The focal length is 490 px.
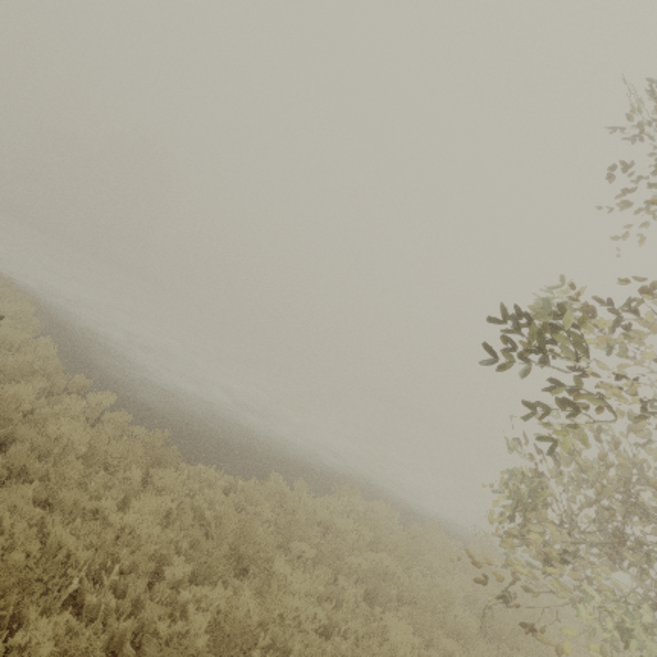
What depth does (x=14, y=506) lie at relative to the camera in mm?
5814

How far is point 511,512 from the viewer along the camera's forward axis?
766cm

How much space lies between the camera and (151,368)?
1698cm

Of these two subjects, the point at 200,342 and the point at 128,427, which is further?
the point at 200,342

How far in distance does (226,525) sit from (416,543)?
554cm

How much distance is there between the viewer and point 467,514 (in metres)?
21.3

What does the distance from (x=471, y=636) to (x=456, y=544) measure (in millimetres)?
5928

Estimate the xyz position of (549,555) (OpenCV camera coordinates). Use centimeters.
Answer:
(299, 310, 718)

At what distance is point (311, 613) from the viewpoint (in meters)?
7.00

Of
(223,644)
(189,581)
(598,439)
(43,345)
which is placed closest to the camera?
(223,644)

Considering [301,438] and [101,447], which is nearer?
[101,447]

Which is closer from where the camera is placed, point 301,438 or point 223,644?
point 223,644

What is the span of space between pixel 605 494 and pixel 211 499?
614 cm

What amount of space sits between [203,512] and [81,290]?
72.8 ft

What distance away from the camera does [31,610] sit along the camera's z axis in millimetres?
4424

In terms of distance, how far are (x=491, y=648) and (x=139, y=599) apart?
6370 millimetres

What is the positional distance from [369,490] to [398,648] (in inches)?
373

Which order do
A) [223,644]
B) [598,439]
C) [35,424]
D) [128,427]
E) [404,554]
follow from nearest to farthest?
[223,644], [598,439], [35,424], [128,427], [404,554]
